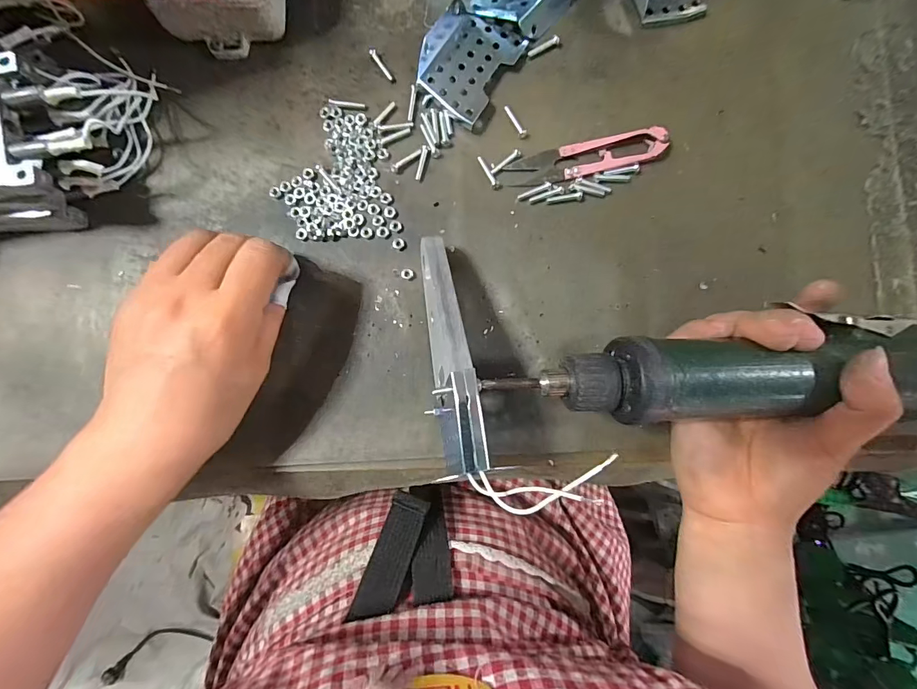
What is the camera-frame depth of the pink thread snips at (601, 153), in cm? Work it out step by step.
Opposite edges: (502, 172), (669, 136)
Actual size parallel to the image plane ≈ 10.9 cm
Size in the image = √((669 − 502)² + (172 − 136)²) = 171 px
Focal length ≈ 400 px
Distance from the camera = focal length × actual size ÷ size in the image = 400 × 10.9 ÷ 171 = 25.5 cm
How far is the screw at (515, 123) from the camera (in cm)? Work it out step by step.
Opposite edges: (504, 105), (525, 137)
Actual size parallel to the image plane ≈ 2.5 cm
Size in the image = √((525 − 504)² + (137 − 105)²) = 38 px
Distance from the camera = focal length × actual size ÷ size in the image = 400 × 2.5 ÷ 38 = 26.3 cm
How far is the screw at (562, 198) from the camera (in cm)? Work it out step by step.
Opposite edges: (545, 200), (583, 195)
Actual size parallel to the image plane ≈ 2.4 cm
Size in the image = √((583 − 545)² + (200 − 195)²) = 38 px
Distance from the camera = focal length × actual size ÷ size in the image = 400 × 2.4 ÷ 38 = 25.3 cm
